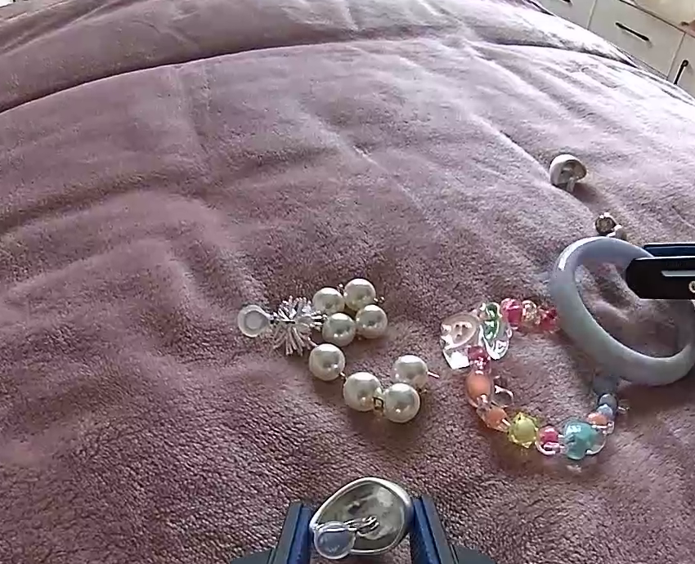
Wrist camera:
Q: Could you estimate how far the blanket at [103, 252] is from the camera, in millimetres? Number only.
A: 194
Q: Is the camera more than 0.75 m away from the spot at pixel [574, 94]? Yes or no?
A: no
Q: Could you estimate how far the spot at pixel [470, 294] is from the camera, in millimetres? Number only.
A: 188
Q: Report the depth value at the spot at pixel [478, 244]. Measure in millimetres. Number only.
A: 212
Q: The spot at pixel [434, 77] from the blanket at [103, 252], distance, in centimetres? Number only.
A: 28.7
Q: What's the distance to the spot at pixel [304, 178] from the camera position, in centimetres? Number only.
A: 24.1
